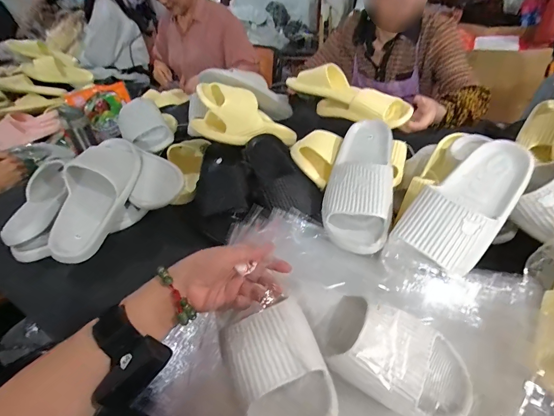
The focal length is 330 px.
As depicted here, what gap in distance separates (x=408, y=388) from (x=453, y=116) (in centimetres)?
73.4

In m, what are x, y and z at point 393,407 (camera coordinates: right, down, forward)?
(0.117, 0.201, 0.332)

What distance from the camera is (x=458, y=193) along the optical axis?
493 mm

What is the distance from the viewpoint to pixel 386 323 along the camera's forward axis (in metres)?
0.349

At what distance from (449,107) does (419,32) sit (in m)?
0.322

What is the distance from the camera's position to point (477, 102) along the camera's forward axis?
88.2 centimetres

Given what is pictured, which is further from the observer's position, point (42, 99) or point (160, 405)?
point (42, 99)

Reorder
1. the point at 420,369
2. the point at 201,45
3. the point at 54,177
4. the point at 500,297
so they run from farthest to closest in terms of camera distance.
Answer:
the point at 201,45 → the point at 54,177 → the point at 500,297 → the point at 420,369

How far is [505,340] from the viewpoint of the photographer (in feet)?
1.255

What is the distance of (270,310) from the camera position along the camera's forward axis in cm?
36.0

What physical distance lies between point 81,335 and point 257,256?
0.206 meters

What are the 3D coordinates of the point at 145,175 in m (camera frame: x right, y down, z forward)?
(-0.263, -0.065, 0.655)

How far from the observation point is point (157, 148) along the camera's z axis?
755 mm

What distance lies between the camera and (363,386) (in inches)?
13.31

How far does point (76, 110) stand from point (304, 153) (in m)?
0.707

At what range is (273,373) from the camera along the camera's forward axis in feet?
1.106

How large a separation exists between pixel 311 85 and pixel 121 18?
4.584 ft

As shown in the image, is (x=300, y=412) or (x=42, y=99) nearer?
(x=300, y=412)

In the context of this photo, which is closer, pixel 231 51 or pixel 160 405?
pixel 160 405

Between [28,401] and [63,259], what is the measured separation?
0.310 metres

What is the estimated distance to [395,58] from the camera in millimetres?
1025

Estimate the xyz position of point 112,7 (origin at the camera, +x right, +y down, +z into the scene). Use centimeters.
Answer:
(-83.4, -101.4, 165.7)

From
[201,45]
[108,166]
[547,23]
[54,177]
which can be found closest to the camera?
[108,166]
